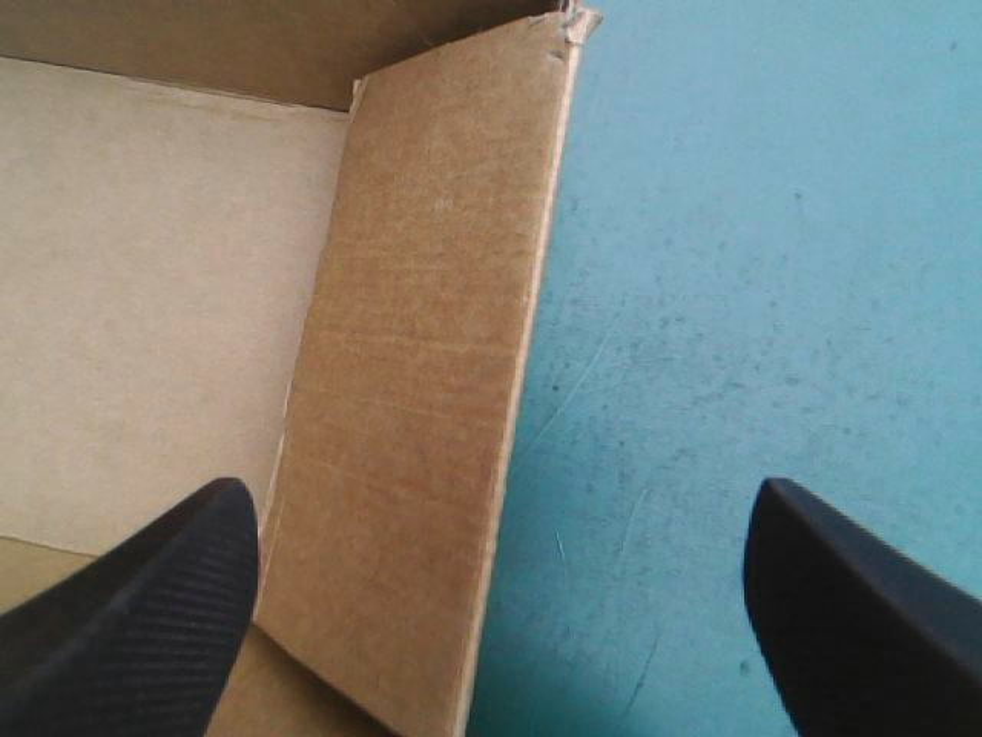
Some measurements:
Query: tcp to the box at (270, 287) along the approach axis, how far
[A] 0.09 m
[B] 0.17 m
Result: [B] 0.17 m
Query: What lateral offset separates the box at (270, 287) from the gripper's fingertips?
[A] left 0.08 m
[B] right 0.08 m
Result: [A] left 0.08 m
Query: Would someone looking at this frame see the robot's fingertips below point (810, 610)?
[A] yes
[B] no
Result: [B] no
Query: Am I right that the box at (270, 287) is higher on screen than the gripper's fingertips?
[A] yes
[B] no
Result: [A] yes
